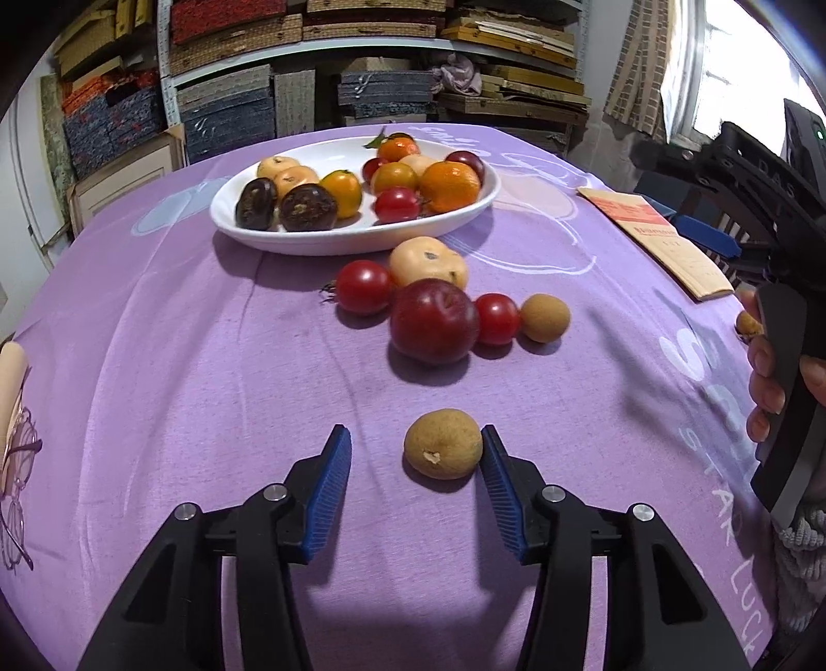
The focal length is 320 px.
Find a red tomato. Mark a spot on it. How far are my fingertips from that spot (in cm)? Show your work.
Where the fingertips would meet: at (414, 434), depth: about 13.1 cm
Red tomato: at (497, 310), depth: about 14.9 cm
Forward = object depth - fingertip depth = 14.9 - 13.1 = 1.8 cm
Right of the fingertips: about 4.0 cm
Down from the fingertips: about -5.5 cm
Total distance = sqrt(forward^2 + right^2 + down^2) = sqrt(1.8^2 + 4.0^2 + (-5.5)^2) = 7.0 cm
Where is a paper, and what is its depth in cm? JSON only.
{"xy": [672, 250], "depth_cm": 26.4}
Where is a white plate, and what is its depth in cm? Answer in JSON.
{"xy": [334, 155], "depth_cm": 31.4}
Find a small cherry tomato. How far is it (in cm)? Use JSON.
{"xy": [397, 203], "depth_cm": 20.1}
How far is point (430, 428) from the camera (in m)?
0.11
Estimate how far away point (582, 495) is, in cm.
11.3
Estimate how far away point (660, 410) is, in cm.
14.1
